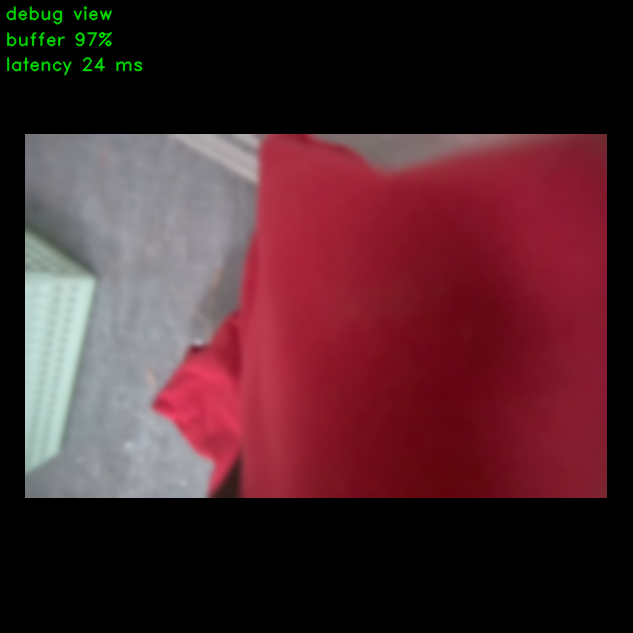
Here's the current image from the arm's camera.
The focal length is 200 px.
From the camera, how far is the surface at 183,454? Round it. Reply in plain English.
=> The camera sees the surface at 183,454 at a depth of 0.28 m.
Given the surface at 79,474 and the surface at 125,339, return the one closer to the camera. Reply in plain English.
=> Depth-wise, of the surface at 79,474 and the surface at 125,339, the nearer is the surface at 125,339.
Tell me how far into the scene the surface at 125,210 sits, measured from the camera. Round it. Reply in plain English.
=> The surface at 125,210 sits 0.25 m from the camera.
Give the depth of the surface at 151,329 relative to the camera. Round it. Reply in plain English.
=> The surface at 151,329 lies at roughly 0.27 m from the camera.
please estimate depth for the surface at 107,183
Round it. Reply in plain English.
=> The surface at 107,183 appears at a camera distance of 0.25 m.
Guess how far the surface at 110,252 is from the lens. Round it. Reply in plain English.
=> Looking through the camera, the surface at 110,252 is about 0.27 m away.
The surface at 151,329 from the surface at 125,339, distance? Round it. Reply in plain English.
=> Measured point to point, the surface at 151,329 and the surface at 125,339 are 0.05 m apart.
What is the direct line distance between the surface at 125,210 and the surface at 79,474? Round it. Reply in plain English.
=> The distance from the surface at 125,210 to the surface at 79,474 is 0.42 m.
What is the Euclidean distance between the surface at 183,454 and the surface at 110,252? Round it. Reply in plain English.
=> The Euclidean distance from the surface at 183,454 to the surface at 110,252 measures 0.27 m.
